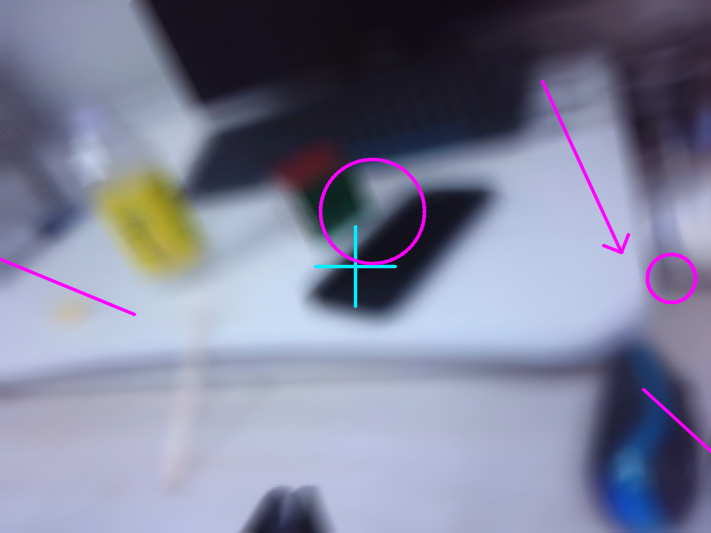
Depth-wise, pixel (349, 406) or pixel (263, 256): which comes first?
pixel (349, 406)
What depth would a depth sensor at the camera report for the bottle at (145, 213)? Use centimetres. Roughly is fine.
49
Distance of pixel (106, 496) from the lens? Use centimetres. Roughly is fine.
43
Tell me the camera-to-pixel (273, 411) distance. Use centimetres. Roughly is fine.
43
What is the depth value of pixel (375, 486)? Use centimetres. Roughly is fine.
35
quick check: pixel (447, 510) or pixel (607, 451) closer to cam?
pixel (607, 451)
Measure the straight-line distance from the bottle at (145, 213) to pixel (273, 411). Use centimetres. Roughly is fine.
20
